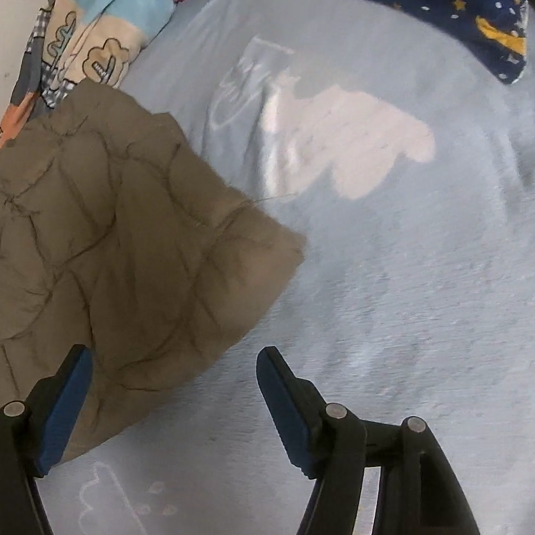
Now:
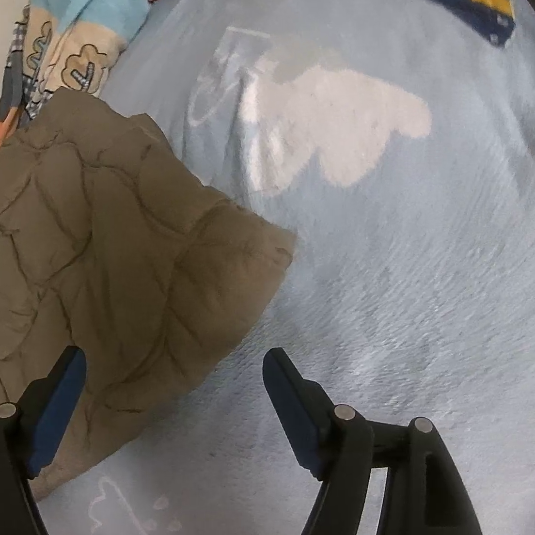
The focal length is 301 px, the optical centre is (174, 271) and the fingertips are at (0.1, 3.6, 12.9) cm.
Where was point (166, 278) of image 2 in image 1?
[193, 266]
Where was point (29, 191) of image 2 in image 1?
[51, 175]
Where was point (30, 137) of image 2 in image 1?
[53, 123]
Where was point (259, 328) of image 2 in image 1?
[267, 320]
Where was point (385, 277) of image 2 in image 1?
[383, 282]
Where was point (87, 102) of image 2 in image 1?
[113, 94]
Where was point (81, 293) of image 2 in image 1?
[101, 277]
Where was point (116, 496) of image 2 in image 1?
[109, 480]
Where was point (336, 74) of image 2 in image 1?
[353, 95]
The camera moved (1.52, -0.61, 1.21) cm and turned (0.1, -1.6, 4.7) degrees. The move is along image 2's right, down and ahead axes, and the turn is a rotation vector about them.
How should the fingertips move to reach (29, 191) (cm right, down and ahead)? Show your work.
In image 1: (51, 175)
Lens distortion: too large to triangulate
Estimated depth ≈ 21.7 cm
Right of the camera ≈ -11.8 cm
Down from the camera ≈ -6.5 cm
From the fingertips = (right, down, depth) - fingertips = (-11.8, -6.5, 21.7) - (0.1, 3.6, 12.9) = (-11.9, -10.1, 8.8) cm
If I closed now, would that point be between the fingertips? no
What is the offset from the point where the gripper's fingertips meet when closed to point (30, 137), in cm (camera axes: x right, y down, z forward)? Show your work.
In image 1: (53, 123)
Lens distortion: too large to triangulate
Estimated depth ≈ 23.8 cm
Right of the camera ≈ -13.5 cm
Down from the camera ≈ -12.5 cm
From the fingertips = (right, down, depth) - fingertips = (-13.5, -12.5, 23.8) - (0.1, 3.6, 12.9) = (-13.6, -16.1, 10.9) cm
If I closed now, would that point be between the fingertips? no
